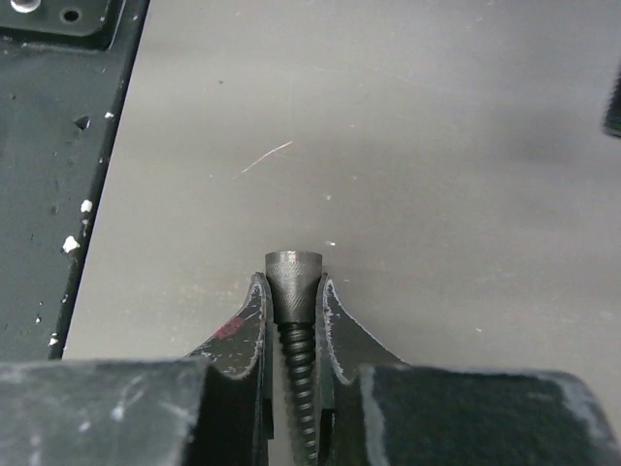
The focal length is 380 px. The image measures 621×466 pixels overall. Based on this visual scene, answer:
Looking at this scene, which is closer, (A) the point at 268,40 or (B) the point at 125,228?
(B) the point at 125,228

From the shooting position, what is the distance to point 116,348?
14.8 centimetres

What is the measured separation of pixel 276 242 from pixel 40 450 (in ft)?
0.445

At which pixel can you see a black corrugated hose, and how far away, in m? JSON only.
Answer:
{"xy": [300, 379], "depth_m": 0.139}

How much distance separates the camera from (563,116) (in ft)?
0.634

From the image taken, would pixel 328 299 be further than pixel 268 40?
No

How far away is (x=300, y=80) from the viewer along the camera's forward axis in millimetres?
188

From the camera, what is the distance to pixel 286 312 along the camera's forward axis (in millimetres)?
137

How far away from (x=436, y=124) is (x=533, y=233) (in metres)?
0.069

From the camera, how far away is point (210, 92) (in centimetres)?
18.2

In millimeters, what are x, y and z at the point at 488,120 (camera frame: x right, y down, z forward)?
(89, -58, 189)

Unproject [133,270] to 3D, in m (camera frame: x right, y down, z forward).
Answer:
(-0.073, 0.014, 0.157)

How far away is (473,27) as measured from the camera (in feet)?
0.673

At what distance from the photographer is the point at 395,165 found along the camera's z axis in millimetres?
179

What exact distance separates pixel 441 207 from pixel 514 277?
4.5 centimetres

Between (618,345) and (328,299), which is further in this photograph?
(618,345)

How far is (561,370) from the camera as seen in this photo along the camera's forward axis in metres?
0.158

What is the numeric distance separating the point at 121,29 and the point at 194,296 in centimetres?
13.9
